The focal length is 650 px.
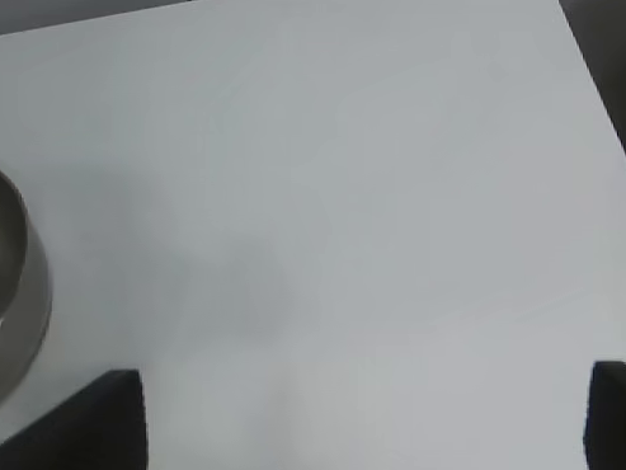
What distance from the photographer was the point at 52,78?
538 millimetres

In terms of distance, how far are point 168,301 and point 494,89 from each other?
0.931ft

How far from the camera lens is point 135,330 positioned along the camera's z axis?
0.382m

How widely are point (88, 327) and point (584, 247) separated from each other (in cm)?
29.9

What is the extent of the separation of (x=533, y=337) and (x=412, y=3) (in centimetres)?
33.5

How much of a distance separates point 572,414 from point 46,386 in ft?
0.918

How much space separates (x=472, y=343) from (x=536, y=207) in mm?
111

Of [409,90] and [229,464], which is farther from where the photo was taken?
[409,90]

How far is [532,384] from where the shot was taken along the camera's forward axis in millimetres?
339

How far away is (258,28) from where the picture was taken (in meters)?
0.560

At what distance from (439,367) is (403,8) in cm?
34.1

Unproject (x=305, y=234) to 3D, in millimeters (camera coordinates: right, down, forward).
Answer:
(-5, 0, 417)

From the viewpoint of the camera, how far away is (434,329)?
0.365 metres

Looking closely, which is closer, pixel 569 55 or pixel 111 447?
pixel 111 447

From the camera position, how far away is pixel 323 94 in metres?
0.500

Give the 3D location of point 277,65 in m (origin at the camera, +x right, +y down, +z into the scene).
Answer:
(-0.028, -0.135, 0.527)

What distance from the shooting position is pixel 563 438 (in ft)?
1.047

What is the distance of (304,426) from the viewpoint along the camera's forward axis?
1.104 ft

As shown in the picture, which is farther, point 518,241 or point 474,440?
point 518,241

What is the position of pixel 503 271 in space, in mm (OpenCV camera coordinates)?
(114, 22, 385)

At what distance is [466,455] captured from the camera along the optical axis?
12.55 inches

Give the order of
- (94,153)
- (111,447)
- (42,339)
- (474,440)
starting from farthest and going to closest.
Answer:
(94,153) > (42,339) > (474,440) > (111,447)

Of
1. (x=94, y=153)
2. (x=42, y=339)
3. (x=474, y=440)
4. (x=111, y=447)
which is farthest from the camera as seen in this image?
(x=94, y=153)
